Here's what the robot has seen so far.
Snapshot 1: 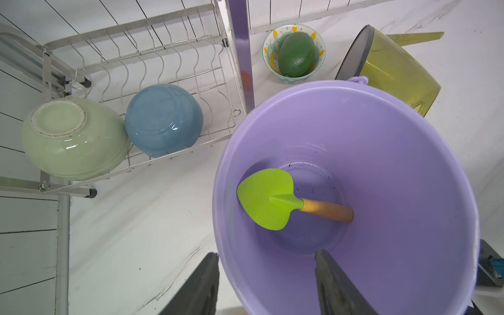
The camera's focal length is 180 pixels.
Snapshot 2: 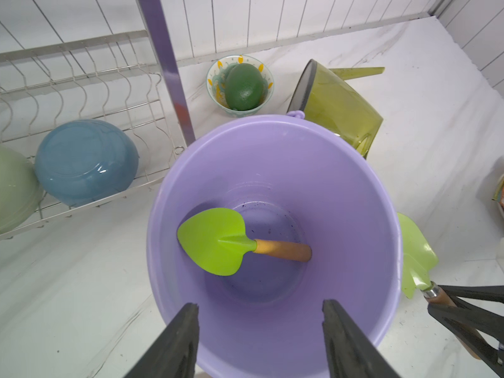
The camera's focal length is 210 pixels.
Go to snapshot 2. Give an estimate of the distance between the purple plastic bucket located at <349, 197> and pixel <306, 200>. 0.072 metres
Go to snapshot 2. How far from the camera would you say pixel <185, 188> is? 0.200 metres
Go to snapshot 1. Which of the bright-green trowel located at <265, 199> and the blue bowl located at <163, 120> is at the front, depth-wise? The bright-green trowel
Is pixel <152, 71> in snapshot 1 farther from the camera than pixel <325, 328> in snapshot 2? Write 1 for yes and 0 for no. 1
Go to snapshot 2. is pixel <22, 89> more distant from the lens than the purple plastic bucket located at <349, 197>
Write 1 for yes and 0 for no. 1
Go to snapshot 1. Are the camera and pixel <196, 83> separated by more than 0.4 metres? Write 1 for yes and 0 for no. 0
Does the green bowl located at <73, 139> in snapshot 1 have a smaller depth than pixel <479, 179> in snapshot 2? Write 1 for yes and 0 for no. 1
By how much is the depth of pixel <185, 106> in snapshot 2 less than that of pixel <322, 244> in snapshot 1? 0.091 metres
